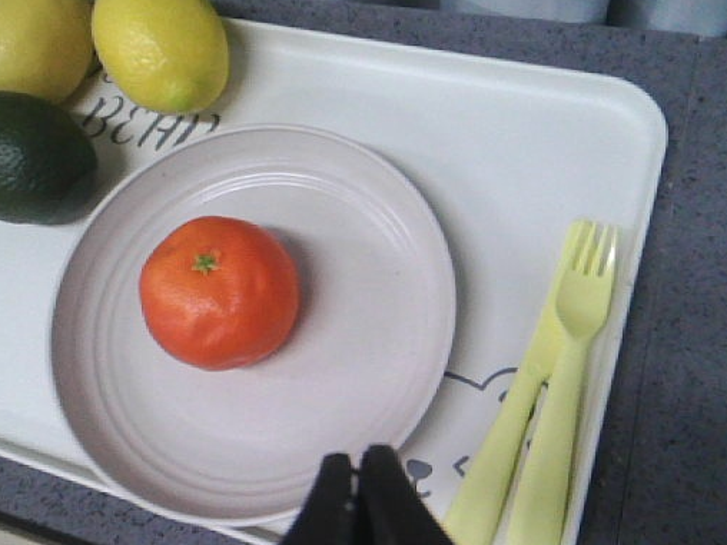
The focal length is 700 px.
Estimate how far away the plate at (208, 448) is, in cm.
33.2
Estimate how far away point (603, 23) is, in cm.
38.9
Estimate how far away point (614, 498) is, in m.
0.307
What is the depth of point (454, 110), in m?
0.378
